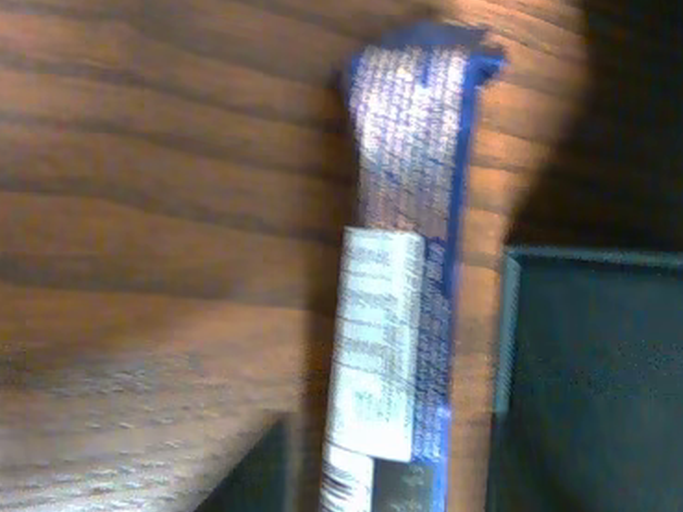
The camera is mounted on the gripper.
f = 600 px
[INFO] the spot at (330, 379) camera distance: 0.14 m
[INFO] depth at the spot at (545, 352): 0.14 m
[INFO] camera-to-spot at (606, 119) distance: 0.16 m
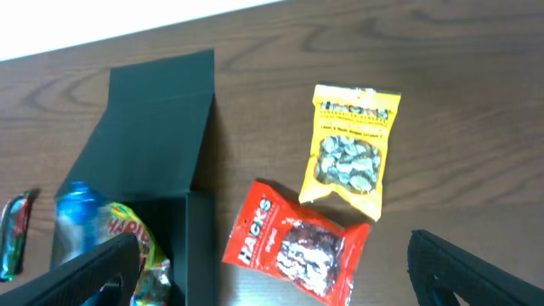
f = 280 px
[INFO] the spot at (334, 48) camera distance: 0.42 m
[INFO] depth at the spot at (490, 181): 0.34 m
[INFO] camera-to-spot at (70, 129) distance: 0.49 m
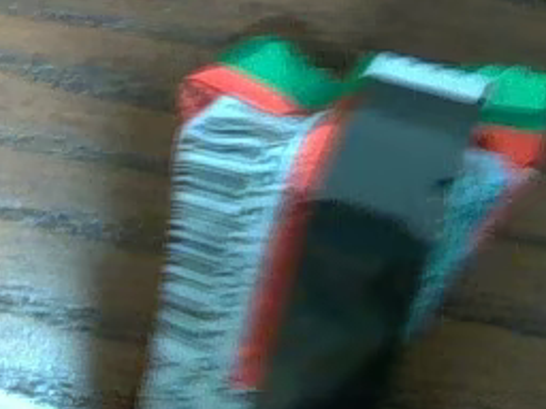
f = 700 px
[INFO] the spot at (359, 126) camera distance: 0.07 m
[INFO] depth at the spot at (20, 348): 0.10 m
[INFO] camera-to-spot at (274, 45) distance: 0.09 m
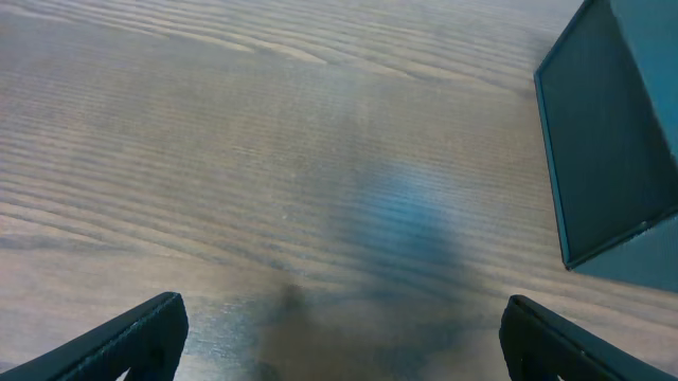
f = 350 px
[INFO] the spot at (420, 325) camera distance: 0.18 m
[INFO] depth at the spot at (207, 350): 0.17 m
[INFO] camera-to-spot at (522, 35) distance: 0.33 m
